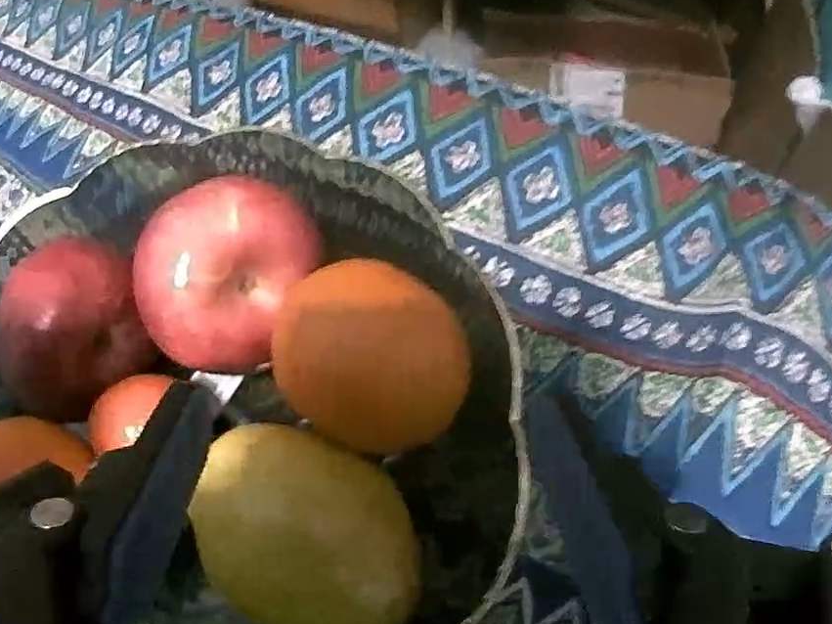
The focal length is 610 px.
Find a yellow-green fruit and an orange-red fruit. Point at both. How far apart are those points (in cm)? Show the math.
Yellow-green fruit: at (303, 532), depth ≈ 15.1 cm
Orange-red fruit: at (369, 346), depth ≈ 16.8 cm
Difference in the image plane ≈ 5.3 cm
Depth difference = 16.8 - 15.1 = 1.7 cm
Total distance = sqrt(difference in the image plane^2 + depth difference^2) = sqrt(5.3^2 + 1.7^2) = 5.6 cm
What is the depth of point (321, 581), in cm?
14.3
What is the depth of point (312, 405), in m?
0.174
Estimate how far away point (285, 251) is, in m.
0.201
